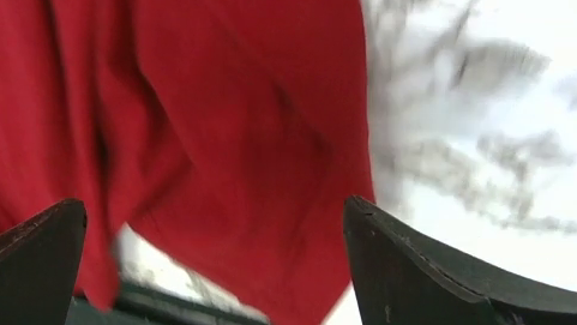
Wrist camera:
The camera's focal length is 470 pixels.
Measured against the claw, the fabric located at (114,31) lies left.
The forward offset of the fabric located at (114,31) from the gripper's fingertips along the approach axis is 3 in.
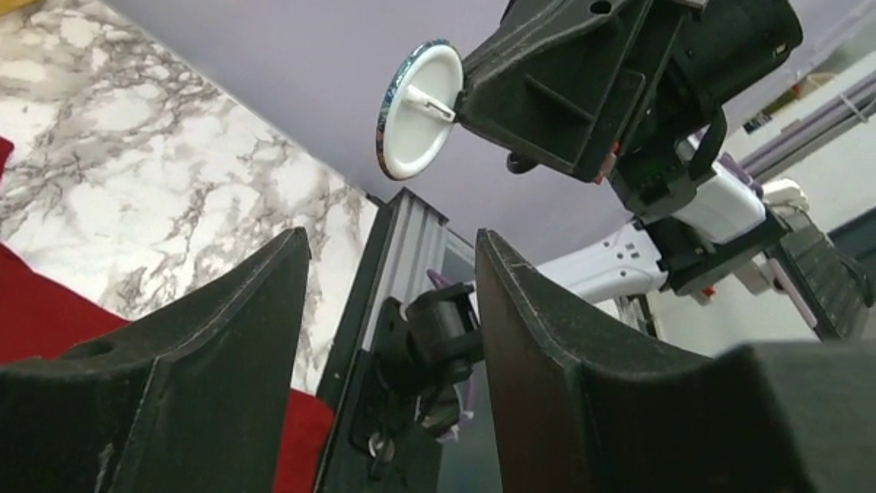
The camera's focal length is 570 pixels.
Measured against the claw, the fabric located at (6,314) lies left.
The forward offset of the fabric located at (6,314) from the gripper's fingertips along the approach axis is 4 in.
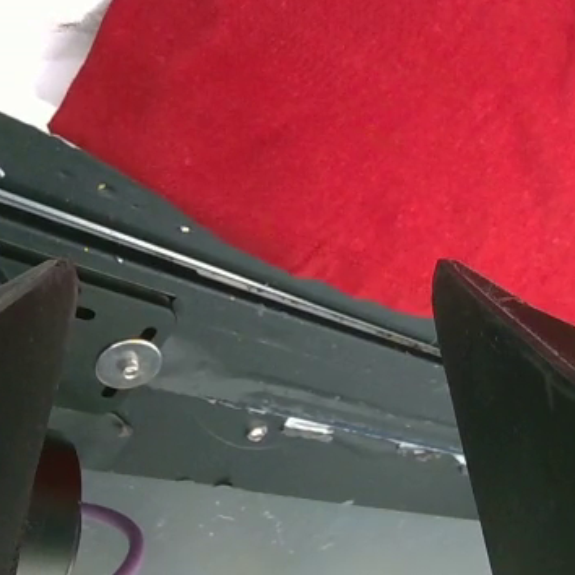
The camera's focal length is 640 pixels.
Measured against the claw, the red cloth located at (413,33) lies right.
The forward offset of the red cloth located at (413,33) from the gripper's fingertips along the approach axis is 5 in.
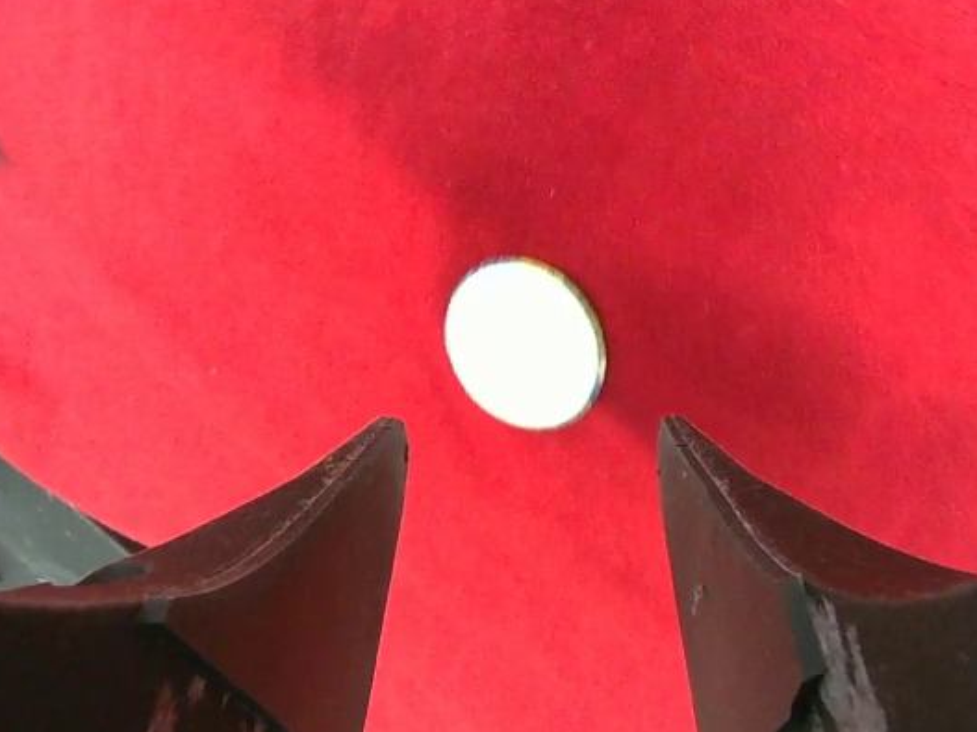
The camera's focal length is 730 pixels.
Measured against the claw, the fabric located at (824,130) lies right.
